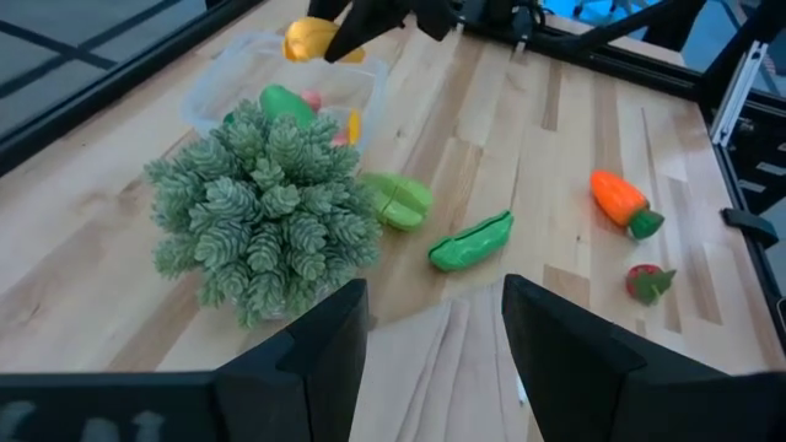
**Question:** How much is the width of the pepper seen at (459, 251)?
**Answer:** around 3.1 cm

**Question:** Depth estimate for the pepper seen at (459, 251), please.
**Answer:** around 34.9 cm

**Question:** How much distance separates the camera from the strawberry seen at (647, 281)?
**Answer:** around 36.5 cm

